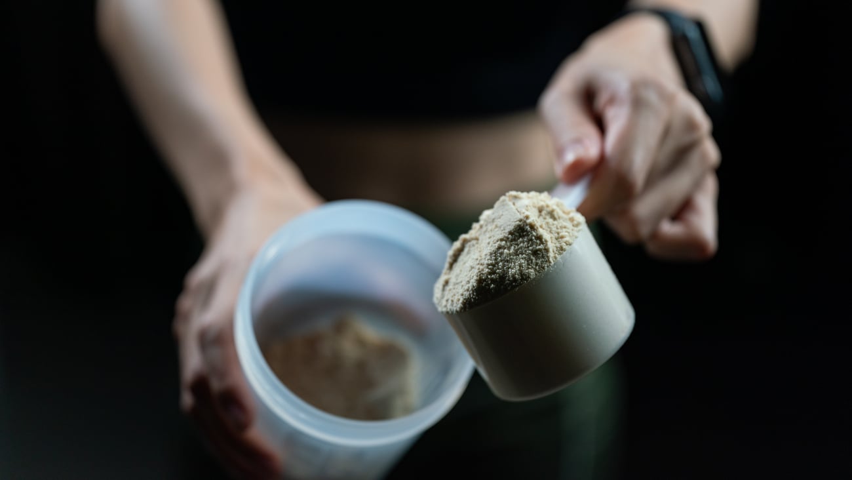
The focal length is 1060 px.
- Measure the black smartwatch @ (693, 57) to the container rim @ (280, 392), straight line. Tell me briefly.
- Somewhere around 22.8 cm.
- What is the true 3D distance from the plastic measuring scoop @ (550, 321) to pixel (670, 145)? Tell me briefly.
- approx 11.7 cm
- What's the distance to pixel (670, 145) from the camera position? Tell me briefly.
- Close to 42.7 cm.
